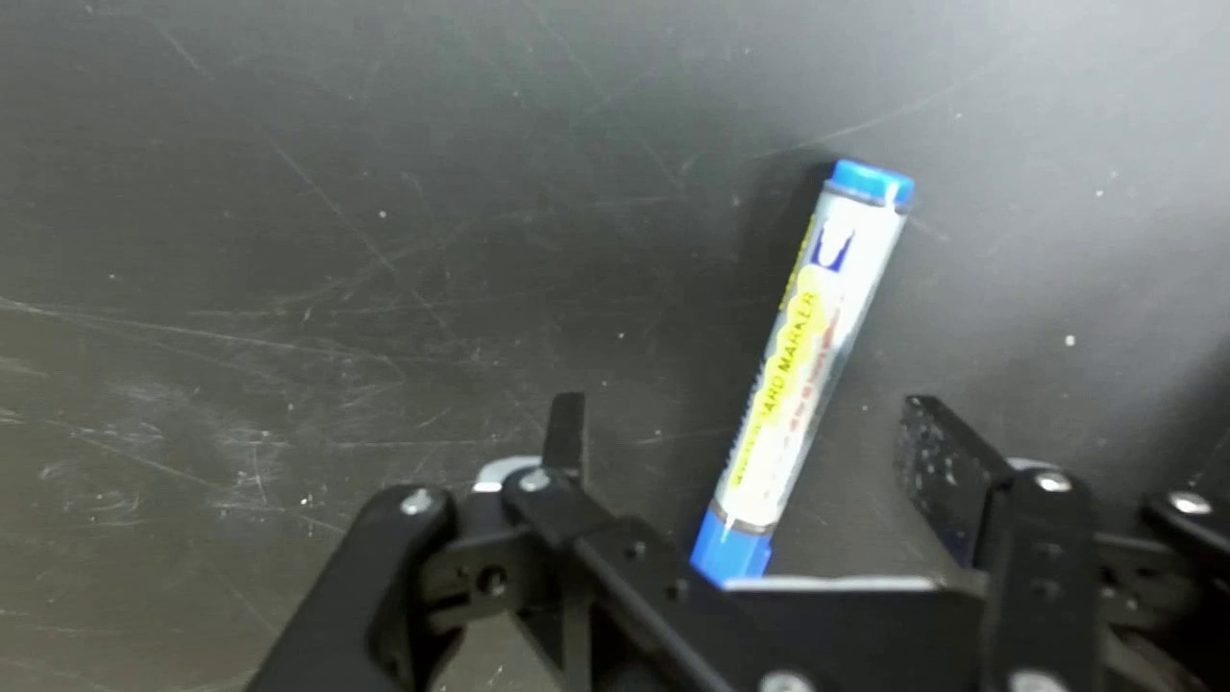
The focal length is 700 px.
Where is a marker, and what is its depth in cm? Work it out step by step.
Location: (806, 356)
Endpoints: (762, 361), (832, 389)
Apparent size = √((832 − 762)² + (389 − 361)²) = 75 px
Physical size ≈ 1.7 cm
Depth = focal length × physical size ÷ apparent size = 700 × 1.7 ÷ 75 = 15.9 cm
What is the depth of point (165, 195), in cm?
17.2
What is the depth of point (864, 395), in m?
0.18
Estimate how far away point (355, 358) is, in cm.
18.6
